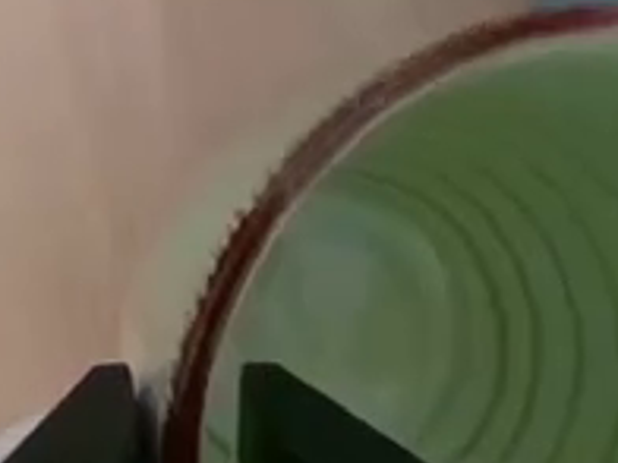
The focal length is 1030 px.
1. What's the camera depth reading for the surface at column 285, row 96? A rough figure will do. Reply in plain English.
20 centimeters.
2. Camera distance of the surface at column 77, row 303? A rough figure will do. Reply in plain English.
Around 19 centimeters.
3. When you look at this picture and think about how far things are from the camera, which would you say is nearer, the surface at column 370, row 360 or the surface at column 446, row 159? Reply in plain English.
The surface at column 446, row 159 is in front.
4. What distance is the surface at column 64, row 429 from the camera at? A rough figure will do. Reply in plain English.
About 8 centimeters from the camera.
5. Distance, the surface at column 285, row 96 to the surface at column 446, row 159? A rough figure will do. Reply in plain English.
Roughly 5 centimeters.
